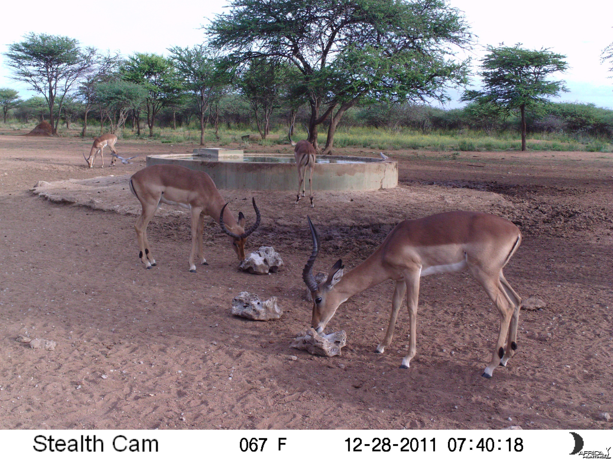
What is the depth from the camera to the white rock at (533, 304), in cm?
525.0
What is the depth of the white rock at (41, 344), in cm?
403.9
